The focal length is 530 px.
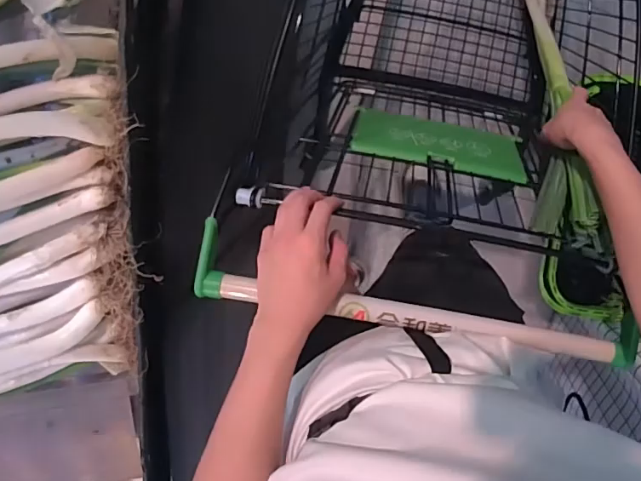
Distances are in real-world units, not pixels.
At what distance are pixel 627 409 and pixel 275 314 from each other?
0.890 metres

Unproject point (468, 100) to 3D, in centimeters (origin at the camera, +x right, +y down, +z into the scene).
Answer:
(29.1, -29.0, 100.6)

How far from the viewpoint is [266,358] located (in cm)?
49.4

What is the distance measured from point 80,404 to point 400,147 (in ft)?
1.937

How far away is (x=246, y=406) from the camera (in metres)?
0.477

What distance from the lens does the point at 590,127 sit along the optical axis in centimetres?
50.8

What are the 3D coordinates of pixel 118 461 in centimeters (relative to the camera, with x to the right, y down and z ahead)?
(-32.1, 32.8, 71.6)

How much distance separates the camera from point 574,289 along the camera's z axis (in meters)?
1.143

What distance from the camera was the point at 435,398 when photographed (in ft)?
1.238

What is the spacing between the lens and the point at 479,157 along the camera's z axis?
0.754 meters

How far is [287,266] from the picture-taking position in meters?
0.527

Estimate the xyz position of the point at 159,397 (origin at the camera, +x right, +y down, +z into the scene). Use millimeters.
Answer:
(-233, 216, 697)

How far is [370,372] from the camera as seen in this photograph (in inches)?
18.66

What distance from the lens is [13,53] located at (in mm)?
467
